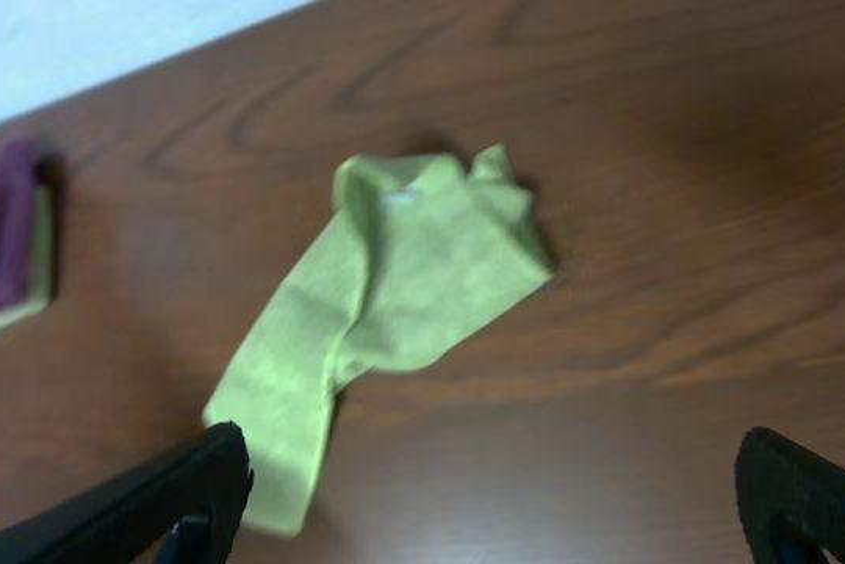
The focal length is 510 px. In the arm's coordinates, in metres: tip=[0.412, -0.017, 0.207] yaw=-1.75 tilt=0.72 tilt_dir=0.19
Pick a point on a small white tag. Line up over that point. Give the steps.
Small white tag: at (401, 196)
Going straight down, the gripper lands at: (598, 423)
Gap right in the picture ≈ -0.119 m
Gap up in the picture ≈ 0.143 m
Picture right, in the arm's axes = (cos(yaw), sin(yaw)) = (cos(-1.75), sin(-1.75)) = (-0.178, -0.984)
Picture up, in the arm's axes = (-sin(yaw), cos(yaw)) = (0.984, -0.178)
Move = gap right × picture right + gap up × picture up = -0.119 × (-0.178, -0.984) + 0.143 × (0.984, -0.178) = (0.162, 0.092) m
Goal = tip + move = (0.412, -0.017) + (0.162, 0.092) = (0.574, 0.075) m
Distance to move = √(0.162² + 0.092²) = 0.186 m
Lined up already (within 0.02 m)? 0.186 ≥ 0.02, so no
